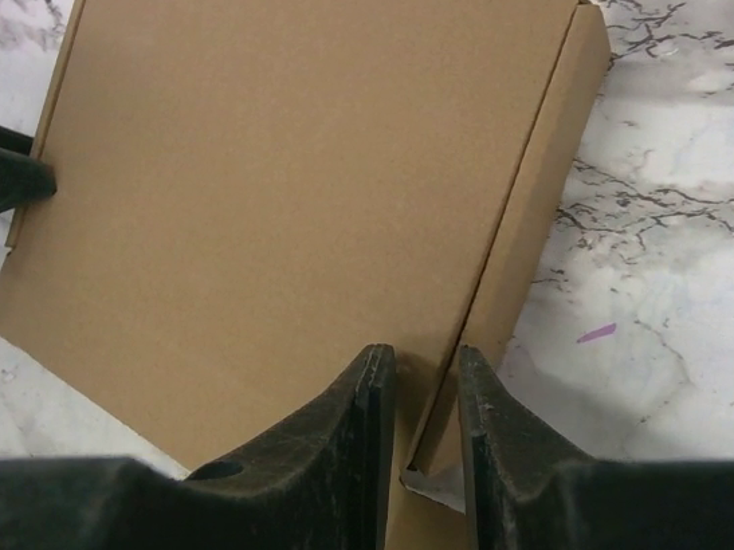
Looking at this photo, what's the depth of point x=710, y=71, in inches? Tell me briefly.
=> Roughly 6 inches.
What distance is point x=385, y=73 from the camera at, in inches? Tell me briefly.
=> 7 inches.
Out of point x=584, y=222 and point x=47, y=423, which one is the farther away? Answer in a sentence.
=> My answer is point x=47, y=423.
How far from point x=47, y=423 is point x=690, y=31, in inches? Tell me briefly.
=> About 12 inches, straight-line.
